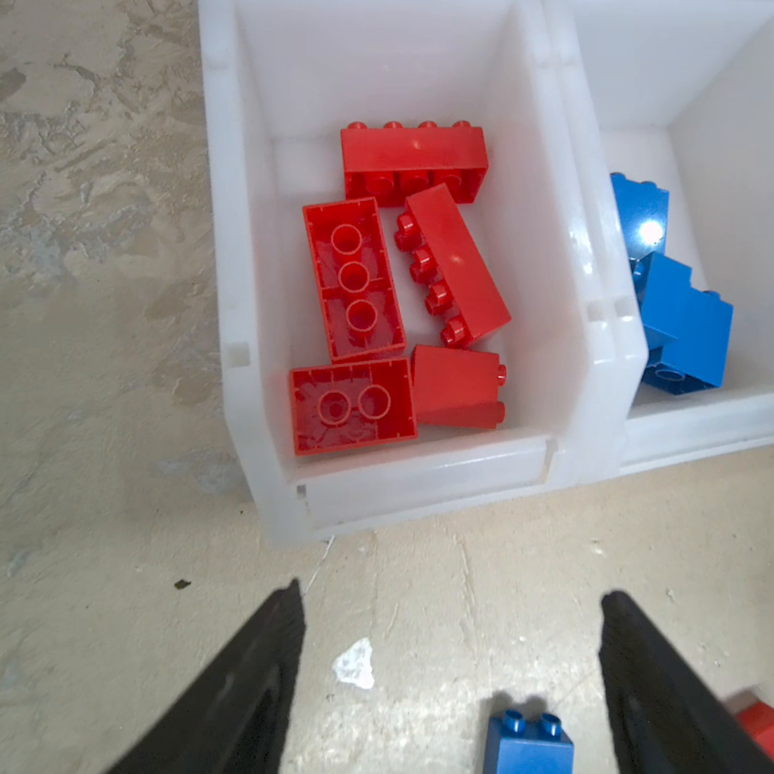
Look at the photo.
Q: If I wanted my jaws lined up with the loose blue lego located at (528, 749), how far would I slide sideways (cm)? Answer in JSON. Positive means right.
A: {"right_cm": 3.0}
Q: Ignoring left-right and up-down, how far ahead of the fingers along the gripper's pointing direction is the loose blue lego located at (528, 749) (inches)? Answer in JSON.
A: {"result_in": 1.5}
